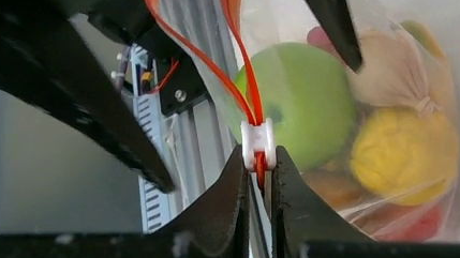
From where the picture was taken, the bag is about 10 in away.
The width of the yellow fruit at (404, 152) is 3 in.
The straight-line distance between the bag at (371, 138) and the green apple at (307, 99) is 2 in.
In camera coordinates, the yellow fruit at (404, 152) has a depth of 9 in.
